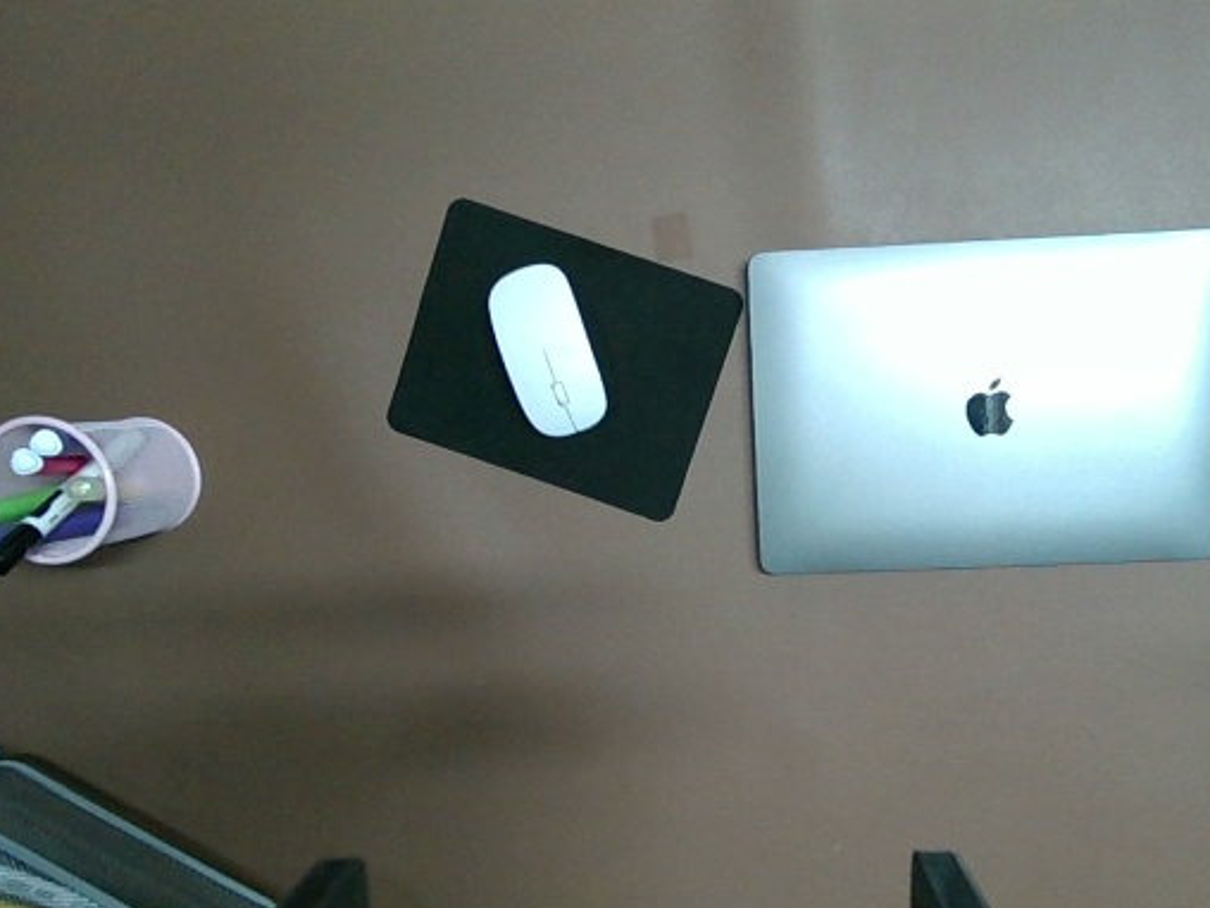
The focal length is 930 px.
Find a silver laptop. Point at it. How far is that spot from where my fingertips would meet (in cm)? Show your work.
Where the fingertips would meet: pixel (645, 874), depth ≈ 16.4 cm
Silver laptop: pixel (989, 401), depth ≈ 59.9 cm
Ahead = object depth - fingertip depth = 59.9 - 16.4 = 43.5 cm
Right of the fingertips ≈ 19.6 cm
Down from the fingertips ≈ -14.2 cm
Straight-line distance = √(ahead² + right² + down²) = √(43.5² + 19.6² + (-14.2)²) = 49.8 cm
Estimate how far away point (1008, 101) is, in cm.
57.9
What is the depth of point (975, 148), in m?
0.58
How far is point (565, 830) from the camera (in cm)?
66.5
